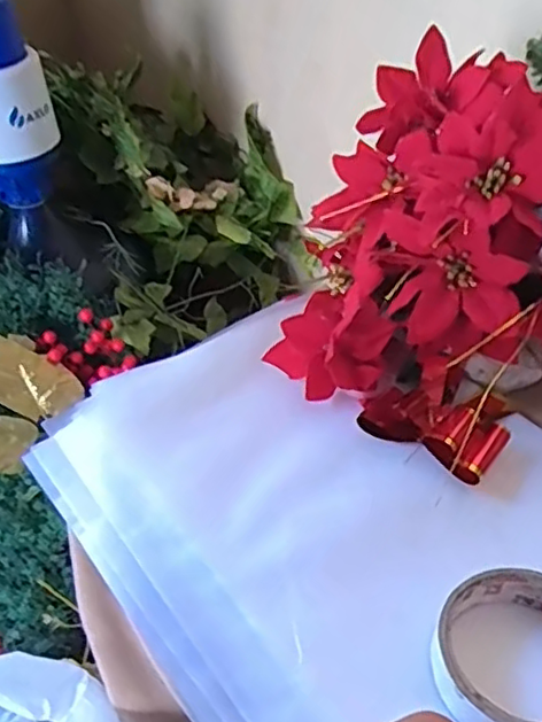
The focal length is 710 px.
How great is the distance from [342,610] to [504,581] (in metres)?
0.087

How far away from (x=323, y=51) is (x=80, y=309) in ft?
1.532

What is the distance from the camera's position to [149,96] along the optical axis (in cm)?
125.2

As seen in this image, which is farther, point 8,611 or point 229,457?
point 8,611

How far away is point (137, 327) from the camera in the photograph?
0.918 meters

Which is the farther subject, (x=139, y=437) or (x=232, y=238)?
(x=232, y=238)

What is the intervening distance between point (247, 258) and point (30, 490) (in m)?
0.517

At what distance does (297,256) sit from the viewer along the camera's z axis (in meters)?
1.168

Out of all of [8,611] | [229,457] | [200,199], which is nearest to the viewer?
[229,457]

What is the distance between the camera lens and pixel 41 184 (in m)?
0.897

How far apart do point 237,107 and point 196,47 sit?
14.6 cm

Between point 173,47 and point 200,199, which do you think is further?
point 173,47

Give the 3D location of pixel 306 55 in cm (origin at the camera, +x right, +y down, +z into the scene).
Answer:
(4.7, -41.6, 101.2)

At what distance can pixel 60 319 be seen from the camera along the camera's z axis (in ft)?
2.894

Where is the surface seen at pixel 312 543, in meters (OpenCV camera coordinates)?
(0.024, 0.106, 0.404)

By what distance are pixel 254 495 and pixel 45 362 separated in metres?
0.498

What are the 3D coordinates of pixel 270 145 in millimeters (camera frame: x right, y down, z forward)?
(-2, -333, 1136)

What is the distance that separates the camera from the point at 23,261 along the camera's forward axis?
91.0 cm

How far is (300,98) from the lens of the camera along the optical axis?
3.452 feet

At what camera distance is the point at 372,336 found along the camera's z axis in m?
0.490

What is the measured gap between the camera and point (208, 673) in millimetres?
354

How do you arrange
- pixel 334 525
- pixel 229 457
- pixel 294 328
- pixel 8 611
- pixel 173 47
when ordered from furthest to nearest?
pixel 173 47, pixel 8 611, pixel 294 328, pixel 229 457, pixel 334 525

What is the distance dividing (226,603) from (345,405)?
170 millimetres
